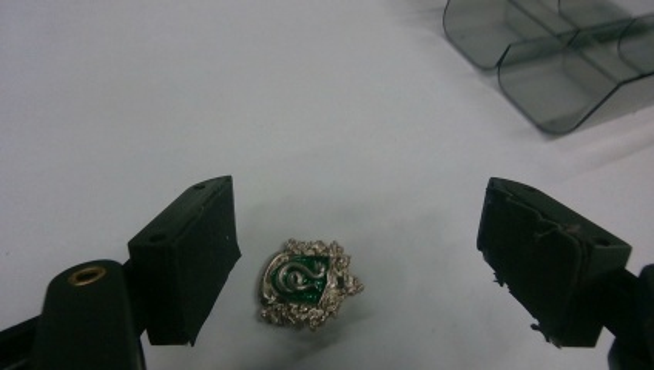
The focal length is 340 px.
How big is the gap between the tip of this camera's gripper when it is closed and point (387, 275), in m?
0.04

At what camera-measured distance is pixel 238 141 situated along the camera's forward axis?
0.17m

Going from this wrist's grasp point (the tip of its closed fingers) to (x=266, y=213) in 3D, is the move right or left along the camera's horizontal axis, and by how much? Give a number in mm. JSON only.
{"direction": "left", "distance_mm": 36}

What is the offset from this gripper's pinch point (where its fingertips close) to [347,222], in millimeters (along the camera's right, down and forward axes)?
(0, 9, 36)

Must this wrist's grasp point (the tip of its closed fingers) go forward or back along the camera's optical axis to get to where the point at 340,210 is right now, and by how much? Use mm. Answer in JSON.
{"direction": "forward", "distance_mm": 39}

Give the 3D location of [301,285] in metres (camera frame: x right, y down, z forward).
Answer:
(-0.009, 0.037, 0.123)

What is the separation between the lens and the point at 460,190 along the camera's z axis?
0.17 meters

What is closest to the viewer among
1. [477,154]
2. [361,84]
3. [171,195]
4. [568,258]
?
[568,258]

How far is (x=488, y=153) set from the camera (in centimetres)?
18.1

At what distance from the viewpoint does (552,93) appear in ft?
0.70

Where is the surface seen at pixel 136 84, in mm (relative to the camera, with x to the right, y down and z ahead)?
(-106, -57, 185)

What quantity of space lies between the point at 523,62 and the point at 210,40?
0.20 meters

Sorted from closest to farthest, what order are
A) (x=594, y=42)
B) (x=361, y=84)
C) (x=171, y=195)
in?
(x=171, y=195) < (x=361, y=84) < (x=594, y=42)

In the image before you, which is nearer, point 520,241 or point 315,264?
point 520,241

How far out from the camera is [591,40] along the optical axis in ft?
0.76

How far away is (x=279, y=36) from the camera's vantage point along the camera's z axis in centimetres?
22.3

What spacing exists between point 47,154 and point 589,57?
1.117 feet

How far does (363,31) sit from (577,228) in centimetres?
20.6

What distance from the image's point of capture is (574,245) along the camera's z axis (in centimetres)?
6.6

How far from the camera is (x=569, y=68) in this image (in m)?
0.23

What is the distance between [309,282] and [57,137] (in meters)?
0.14

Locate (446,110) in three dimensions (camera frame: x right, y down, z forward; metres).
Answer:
(0.071, -0.045, 0.198)

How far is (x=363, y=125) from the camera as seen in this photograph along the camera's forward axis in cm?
18.4

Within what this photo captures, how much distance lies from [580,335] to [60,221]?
17.6 cm

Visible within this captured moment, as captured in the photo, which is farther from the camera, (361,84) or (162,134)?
(361,84)

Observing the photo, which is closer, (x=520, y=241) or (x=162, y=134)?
(x=520, y=241)

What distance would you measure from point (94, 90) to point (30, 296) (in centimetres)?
11.1
